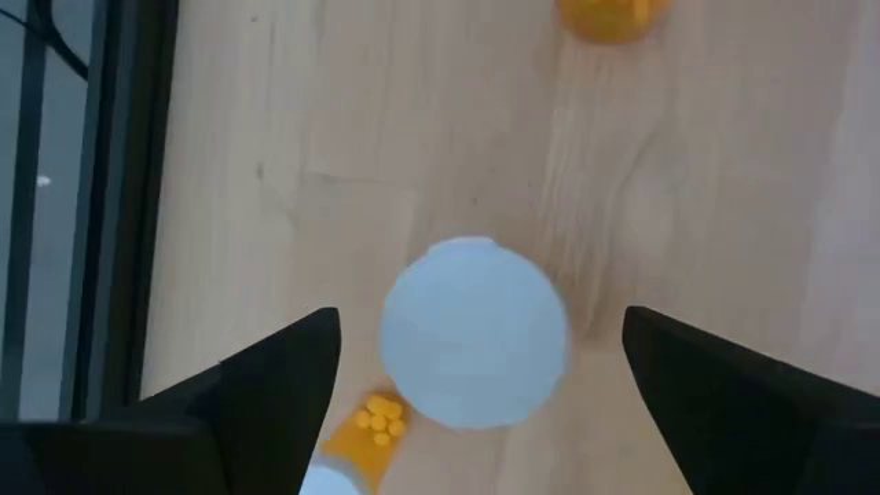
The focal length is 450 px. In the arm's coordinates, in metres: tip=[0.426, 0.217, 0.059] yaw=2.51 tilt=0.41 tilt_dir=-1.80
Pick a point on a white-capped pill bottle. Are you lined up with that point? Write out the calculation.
White-capped pill bottle: at (475, 349)
Spot straight below the gripper: (485, 329)
Error right in the image ≈ -0.002 m
Error up in the image ≈ -0.004 m
Image right, in the arm's axes = (cos(yaw), sin(yaw)) = (cos(2.51), sin(2.51)) = (-0.807, 0.590)
Image up, in the arm's axes = (-sin(yaw), cos(yaw)) = (-0.590, -0.807)
Move = error right × image right + error up × image up = -0.002 × (-0.807, 0.590) + (-0.004) × (-0.590, -0.807) = (0.004, 0.002) m
Target = tip + move = (0.426, 0.217) + (0.004, 0.002) = (0.430, 0.219) m
Length of the move = √(0.004² + 0.002²) = 0.004 m
Lined up (within 0.02 m)? 0.004 < 0.02, so yes
